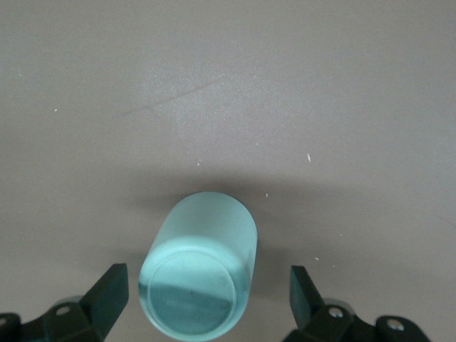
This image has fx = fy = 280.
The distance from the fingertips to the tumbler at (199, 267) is 3 cm.
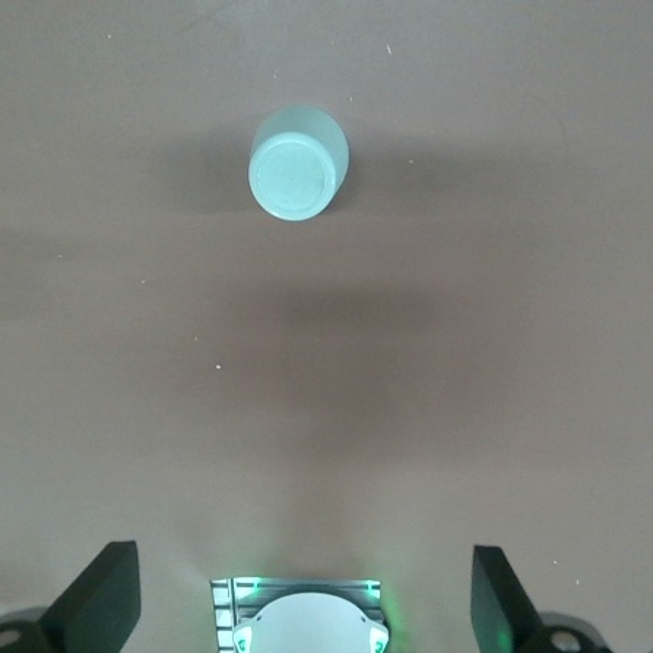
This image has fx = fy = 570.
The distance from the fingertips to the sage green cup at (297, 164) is 26 cm.
